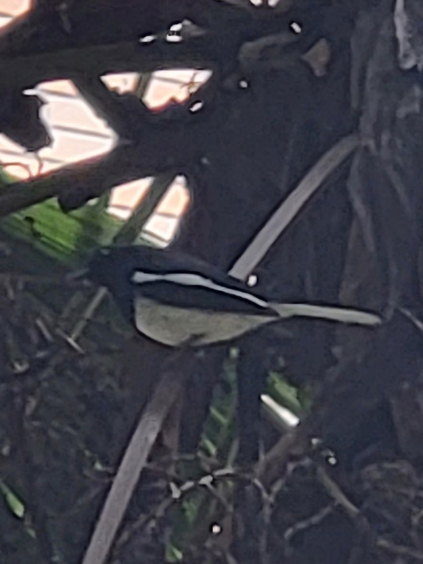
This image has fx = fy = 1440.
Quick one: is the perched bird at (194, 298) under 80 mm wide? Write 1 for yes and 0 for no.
1
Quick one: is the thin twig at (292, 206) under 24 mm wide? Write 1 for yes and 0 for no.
1
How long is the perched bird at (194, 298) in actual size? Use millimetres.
180 mm
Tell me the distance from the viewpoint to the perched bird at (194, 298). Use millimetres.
856 mm
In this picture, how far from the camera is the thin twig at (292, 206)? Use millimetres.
890 mm
